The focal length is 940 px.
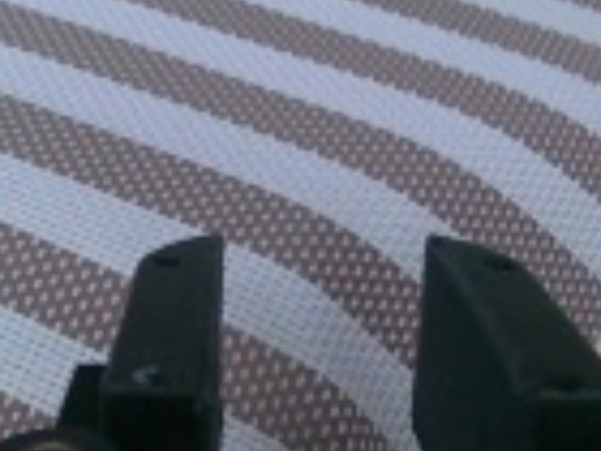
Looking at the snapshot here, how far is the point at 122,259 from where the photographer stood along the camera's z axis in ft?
0.522

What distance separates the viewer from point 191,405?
0.071 meters

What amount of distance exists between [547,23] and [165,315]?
13.3cm

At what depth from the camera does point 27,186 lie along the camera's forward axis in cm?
16.5

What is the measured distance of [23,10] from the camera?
7.30 inches

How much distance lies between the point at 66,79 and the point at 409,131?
0.066 m

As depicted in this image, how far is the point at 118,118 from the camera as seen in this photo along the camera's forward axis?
17.4 centimetres

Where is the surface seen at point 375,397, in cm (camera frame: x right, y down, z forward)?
(1.2, 2.8, 15.0)

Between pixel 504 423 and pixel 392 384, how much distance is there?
0.073 metres

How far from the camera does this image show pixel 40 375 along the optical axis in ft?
0.484

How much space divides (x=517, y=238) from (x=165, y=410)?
107 mm

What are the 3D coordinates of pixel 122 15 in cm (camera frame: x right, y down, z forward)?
(-3.6, -4.2, 18.6)

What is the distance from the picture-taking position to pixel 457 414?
9.0cm

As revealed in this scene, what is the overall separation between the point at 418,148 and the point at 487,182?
0.014 m

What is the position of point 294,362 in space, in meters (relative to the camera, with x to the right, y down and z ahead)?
(-0.001, 0.022, 0.152)

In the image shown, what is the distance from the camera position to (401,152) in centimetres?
17.3

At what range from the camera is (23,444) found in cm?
7.0
